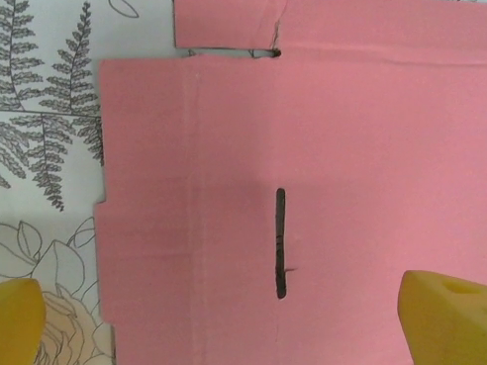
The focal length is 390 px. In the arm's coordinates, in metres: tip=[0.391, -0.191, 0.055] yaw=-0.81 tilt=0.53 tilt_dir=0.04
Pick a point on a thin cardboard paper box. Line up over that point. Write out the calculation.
Thin cardboard paper box: at (384, 119)
Going straight down, the gripper lands at: (176, 249)
Gap right in the picture: about 0.086 m
Gap up in the picture: about 0.042 m
Picture right, in the arm's axes = (cos(yaw), sin(yaw)) = (cos(-0.81), sin(-0.81)) = (0.689, -0.724)
Picture up, in the arm's axes = (-sin(yaw), cos(yaw)) = (0.724, 0.689)
Move = gap right * picture right + gap up * picture up = 0.086 * (0.689, -0.724) + 0.042 * (0.724, 0.689) = (0.090, -0.033) m
New position = tip + move = (0.391, -0.191) + (0.090, -0.033) = (0.481, -0.224) m
Length of the move = sqrt(0.090^2 + (-0.033)^2) = 0.096 m
Lined up to begin with (within 0.02 m)? 0.096 >= 0.02, so no
